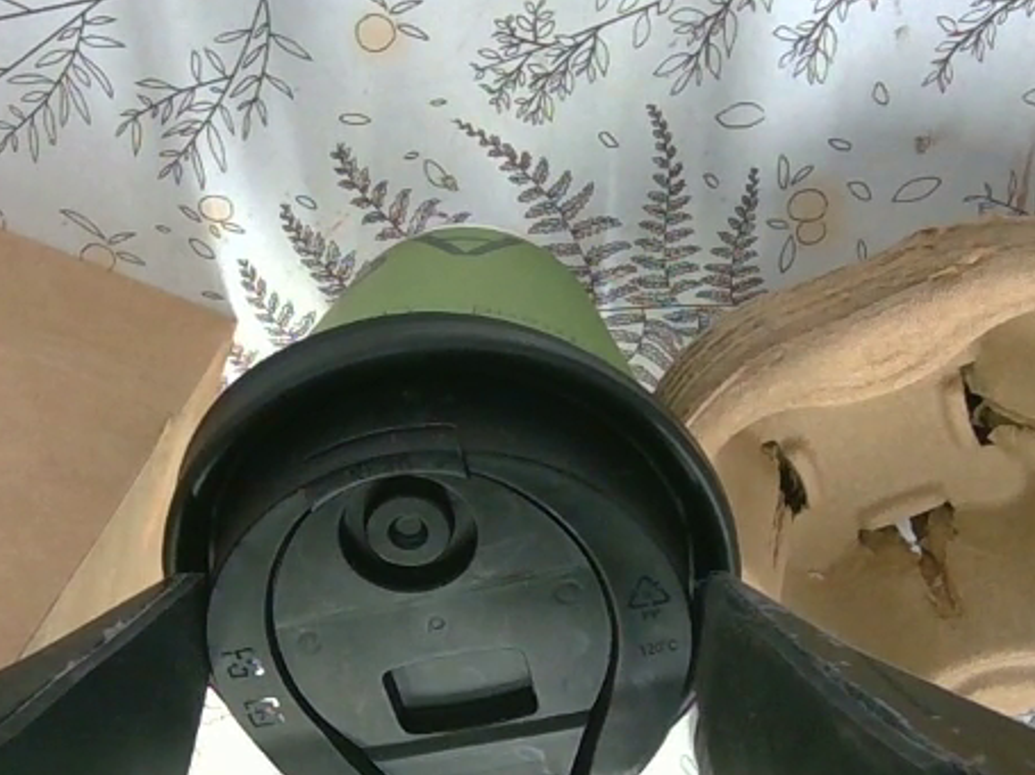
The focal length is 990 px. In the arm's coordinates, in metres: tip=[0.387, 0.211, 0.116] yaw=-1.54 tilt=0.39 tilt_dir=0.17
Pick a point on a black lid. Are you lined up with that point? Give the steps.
Black lid: pixel (453, 517)
Where the gripper would land: (447, 593)
Gap right in the image ≈ 0.002 m
Gap up in the image ≈ 0.019 m
Image right, in the arm's axes = (cos(yaw), sin(yaw)) = (cos(-1.54), sin(-1.54)) = (0.031, -1.000)
Image up, in the arm's axes = (-sin(yaw), cos(yaw)) = (1.000, 0.031)
Move = gap right * image right + gap up * image up = 0.002 * (0.031, -1.000) + 0.019 * (1.000, 0.031) = (0.019, -0.001) m
Goal = tip + move = (0.387, 0.211) + (0.019, -0.001) = (0.406, 0.210) m
Length of the move = sqrt(0.019^2 + (-0.001)^2) = 0.019 m
Lined up (within 0.02 m)? 0.019 < 0.02, so yes
